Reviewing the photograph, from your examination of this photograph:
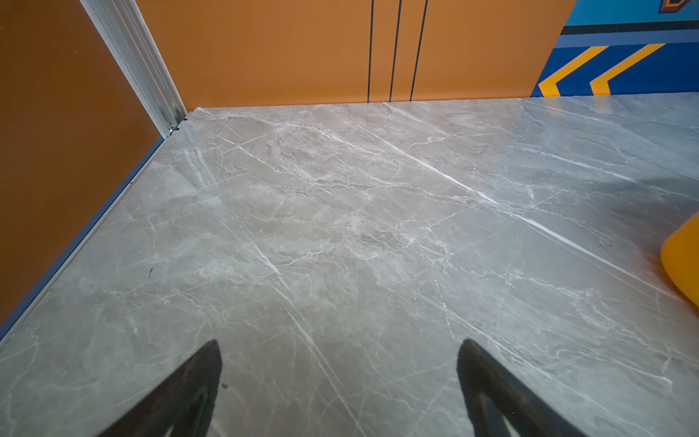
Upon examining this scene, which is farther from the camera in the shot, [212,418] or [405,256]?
[405,256]

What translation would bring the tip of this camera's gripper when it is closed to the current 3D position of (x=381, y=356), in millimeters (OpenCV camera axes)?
(25, 35, 65)

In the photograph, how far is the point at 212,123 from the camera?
1.233 ft

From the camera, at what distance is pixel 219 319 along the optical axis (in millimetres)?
178

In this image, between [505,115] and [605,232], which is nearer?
[605,232]

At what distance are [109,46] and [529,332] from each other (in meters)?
0.53

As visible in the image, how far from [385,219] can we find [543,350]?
140 mm

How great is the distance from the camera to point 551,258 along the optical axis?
0.659ft

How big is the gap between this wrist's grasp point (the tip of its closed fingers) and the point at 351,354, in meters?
0.07

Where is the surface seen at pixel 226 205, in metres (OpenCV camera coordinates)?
(-0.121, -0.009, 0.254)

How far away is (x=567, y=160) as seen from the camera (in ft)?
0.94

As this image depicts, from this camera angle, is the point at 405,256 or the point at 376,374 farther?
the point at 405,256

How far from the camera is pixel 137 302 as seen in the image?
7.42 inches

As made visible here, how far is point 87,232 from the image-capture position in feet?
0.88

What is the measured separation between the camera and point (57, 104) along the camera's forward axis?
0.26 metres

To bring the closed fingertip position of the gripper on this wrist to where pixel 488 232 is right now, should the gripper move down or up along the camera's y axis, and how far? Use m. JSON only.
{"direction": "up", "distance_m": 0.037}

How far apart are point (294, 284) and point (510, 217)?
0.675 feet

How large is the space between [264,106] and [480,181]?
341 mm

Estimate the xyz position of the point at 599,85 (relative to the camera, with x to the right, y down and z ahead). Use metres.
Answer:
(0.418, -0.198, 0.399)

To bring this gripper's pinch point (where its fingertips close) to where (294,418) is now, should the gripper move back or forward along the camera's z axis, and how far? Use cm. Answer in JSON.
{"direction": "forward", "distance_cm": 4.6}

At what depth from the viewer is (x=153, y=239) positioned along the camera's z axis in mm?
228

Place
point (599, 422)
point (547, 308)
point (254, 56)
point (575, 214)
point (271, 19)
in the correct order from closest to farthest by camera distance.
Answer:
point (599, 422), point (547, 308), point (575, 214), point (271, 19), point (254, 56)

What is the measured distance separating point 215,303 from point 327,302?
8.5cm

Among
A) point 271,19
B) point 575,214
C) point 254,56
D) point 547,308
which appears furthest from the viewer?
point 254,56

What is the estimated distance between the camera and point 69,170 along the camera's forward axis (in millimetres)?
263

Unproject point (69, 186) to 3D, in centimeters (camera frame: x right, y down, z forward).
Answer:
(-29.3, -2.9, 26.1)

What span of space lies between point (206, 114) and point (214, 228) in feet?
0.82
